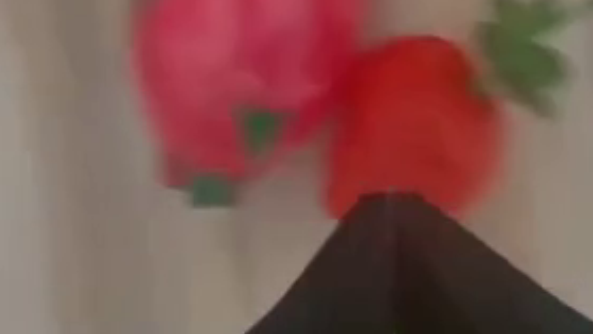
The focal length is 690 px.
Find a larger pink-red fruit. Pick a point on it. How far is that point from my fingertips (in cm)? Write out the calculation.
Where the fingertips would meet: pixel (400, 213), depth ≈ 10.9 cm
Larger pink-red fruit: pixel (247, 9), depth ≈ 12.4 cm
Ahead = object depth − fingertip depth = 12.4 − 10.9 = 1.5 cm
Right of the fingertips ≈ -2.6 cm
Down from the fingertips ≈ -3.4 cm
Straight-line distance = √(ahead² + right² + down²) = √(1.5² + (-2.6)² + (-3.4)²) = 4.5 cm
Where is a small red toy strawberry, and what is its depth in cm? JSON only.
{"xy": [409, 128], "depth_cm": 13.1}
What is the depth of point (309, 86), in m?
0.13
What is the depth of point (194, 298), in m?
0.17
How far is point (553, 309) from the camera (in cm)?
6.8
